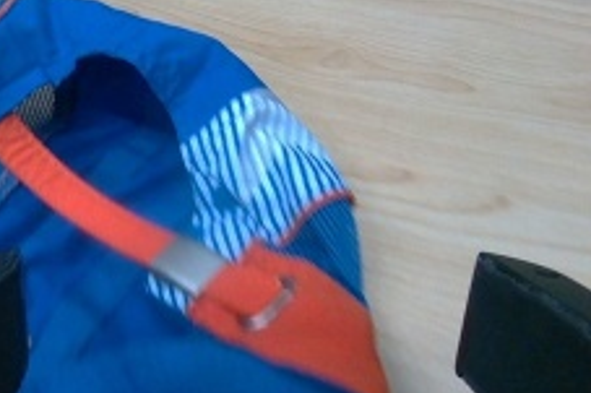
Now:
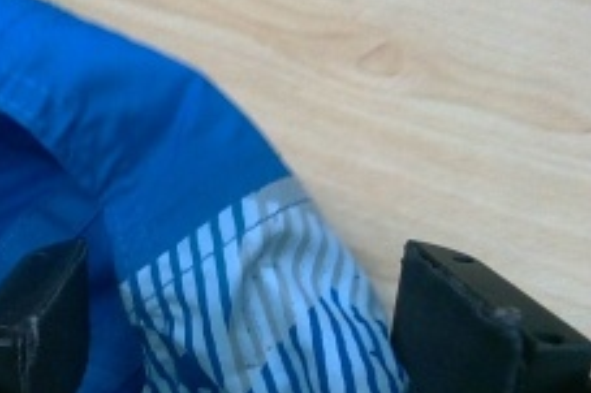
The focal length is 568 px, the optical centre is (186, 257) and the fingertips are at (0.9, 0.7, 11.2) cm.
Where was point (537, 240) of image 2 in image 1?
[433, 150]
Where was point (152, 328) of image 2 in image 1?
[198, 170]
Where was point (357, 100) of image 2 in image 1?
[320, 82]
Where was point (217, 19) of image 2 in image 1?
[230, 43]
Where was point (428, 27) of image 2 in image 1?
[366, 39]
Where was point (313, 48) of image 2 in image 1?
[292, 55]
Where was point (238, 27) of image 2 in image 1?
[244, 47]
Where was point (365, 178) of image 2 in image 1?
[324, 123]
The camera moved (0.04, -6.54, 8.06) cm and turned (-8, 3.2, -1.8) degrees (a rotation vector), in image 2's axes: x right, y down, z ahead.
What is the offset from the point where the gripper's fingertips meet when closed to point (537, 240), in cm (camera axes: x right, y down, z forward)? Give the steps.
Same point in image 1: (433, 150)
Lens distortion: small
Corrected for the turn = (433, 150) rotated by (8, -3.2, 1.8) degrees = (409, 76)
Shift in y = 76 - 240 = -164 px
Pixels from centre = 76 - 257 = -181 px
Depth = (focal length * move down - pixels from centre * move ahead) / shift = (568 * (-6.54) - (-181) * 8.06) / (-164) = (-3714.72 - (-1458.86)) / (-164) = -2255.86 / (-164) = 13.8 cm
Right of the camera = (x - centre x) * depth / focal length = (537 - 186) * 13.8 / 568 = 8.5 cm
Down from the camera = (y - centre y) * depth / focal length = (240 - 257) * 13.8 / 568 = -0.4 cm
From the fingertips = (right, down, depth) - fingertips = (8.5, -0.4, 13.8) - (0.9, 0.7, 11.2) = (7.6, -1.1, 2.6) cm
Between the fingers? no
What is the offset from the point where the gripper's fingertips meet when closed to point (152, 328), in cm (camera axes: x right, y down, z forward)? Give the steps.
Same point in image 1: (198, 170)
Lens distortion: small
Corrected for the turn = (198, 170) rotated by (8, -3.2, 1.8) degrees = (170, 86)
Shift in y = 86 - 328 = -242 px
Pixels from centre = 86 - 257 = -171 px
Depth = (focal length * move down - pixels from centre * move ahead) / shift = (568 * (-6.54) - (-171) * 8.06) / (-242) = (-3714.72 - (-1378.26)) / (-242) = -2336.46 / (-242) = 9.7 cm
Right of the camera = (x - centre x) * depth / focal length = (152 - 186) * 9.7 / 568 = -0.6 cm
Down from the camera = (y - centre y) * depth / focal length = (328 - 257) * 9.7 / 568 = 1.2 cm
From the fingertips = (right, down, depth) - fingertips = (-0.6, 1.2, 9.7) - (0.9, 0.7, 11.2) = (-1.5, 0.5, -1.5) cm
Between the fingers? yes
